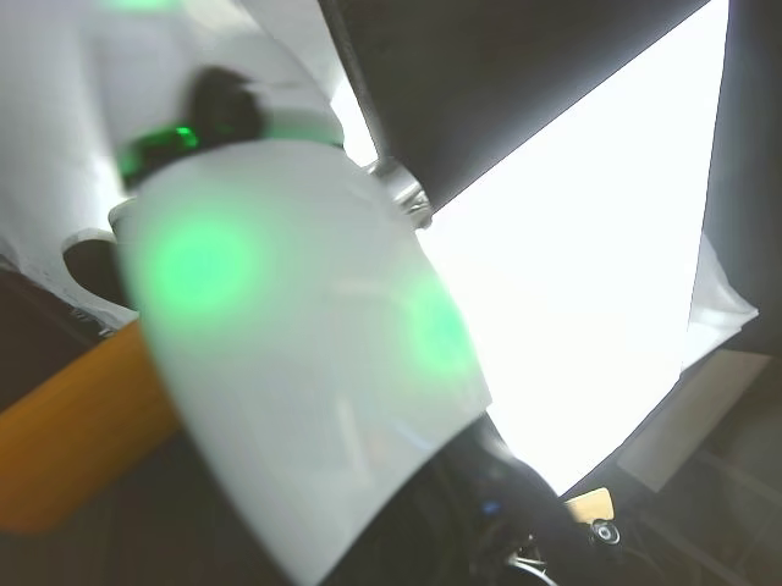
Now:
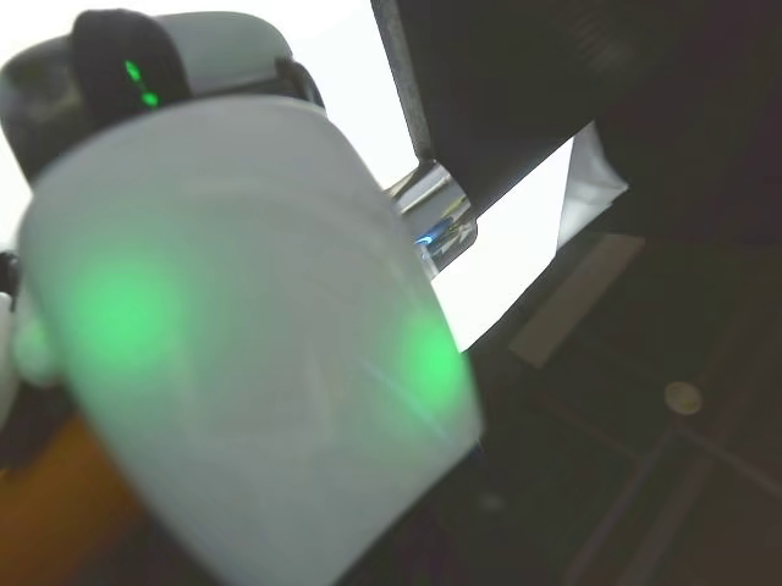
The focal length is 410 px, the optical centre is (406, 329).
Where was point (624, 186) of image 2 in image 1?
[754, 311]
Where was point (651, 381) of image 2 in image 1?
out of view
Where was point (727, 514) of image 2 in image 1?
out of view
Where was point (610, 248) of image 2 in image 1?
[732, 359]
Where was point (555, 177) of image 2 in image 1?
[678, 306]
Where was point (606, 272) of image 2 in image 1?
[730, 386]
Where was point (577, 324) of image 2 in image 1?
[700, 443]
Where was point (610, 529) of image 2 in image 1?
out of view
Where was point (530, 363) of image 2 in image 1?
[646, 485]
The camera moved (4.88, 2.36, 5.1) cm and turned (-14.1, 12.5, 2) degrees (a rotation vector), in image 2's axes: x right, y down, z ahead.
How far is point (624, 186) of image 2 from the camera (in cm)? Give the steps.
Match in image 1: (754, 311)
Lens distortion: too large to triangulate
Depth by eye ≈ 67.4 cm
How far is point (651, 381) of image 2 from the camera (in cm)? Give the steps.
Match in image 1: out of view, so can't triangulate
Depth by eye ≈ 214.2 cm
